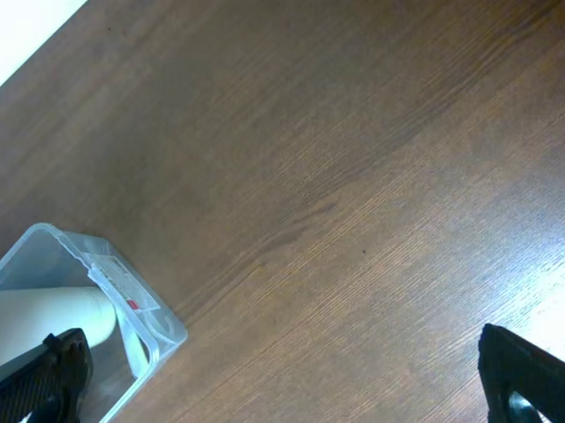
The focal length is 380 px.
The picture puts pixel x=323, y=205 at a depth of 42 cm.
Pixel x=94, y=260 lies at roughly 38 cm from the camera.
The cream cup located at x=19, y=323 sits 30 cm from the camera.
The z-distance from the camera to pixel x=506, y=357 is 8 cm.
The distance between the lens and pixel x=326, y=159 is 42 cm.
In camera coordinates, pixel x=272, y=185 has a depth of 43 cm.
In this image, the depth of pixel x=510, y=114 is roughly 39 cm.
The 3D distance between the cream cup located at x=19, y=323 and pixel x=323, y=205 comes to 30 cm.
